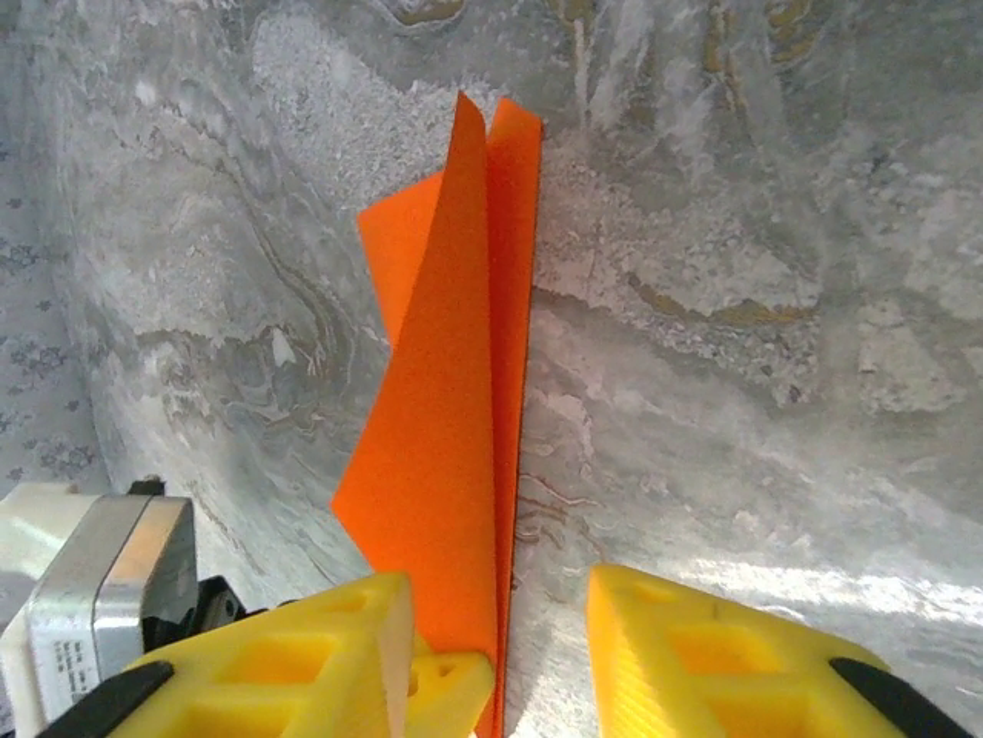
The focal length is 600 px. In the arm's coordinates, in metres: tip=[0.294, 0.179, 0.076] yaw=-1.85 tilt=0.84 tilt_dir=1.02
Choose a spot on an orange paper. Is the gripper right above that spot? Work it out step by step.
Orange paper: at (435, 285)
Going straight down, the gripper lands at: (700, 478)
Gap right in the picture ≈ -0.053 m
Gap up in the picture ≈ 0.043 m
Picture right, in the arm's axes = (cos(yaw), sin(yaw)) = (cos(-1.85), sin(-1.85)) = (-0.276, -0.961)
Picture up, in the arm's axes = (-sin(yaw), cos(yaw)) = (0.961, -0.276)
Move = gap right × picture right + gap up × picture up = -0.053 × (-0.276, -0.961) + 0.043 × (0.961, -0.276) = (0.056, 0.039) m
Goal = tip + move = (0.294, 0.179) + (0.056, 0.039) = (0.350, 0.218) m
Distance to move = √(0.056² + 0.039²) = 0.068 m
Lined up (within 0.02 m)? 0.068 ≥ 0.02, so no
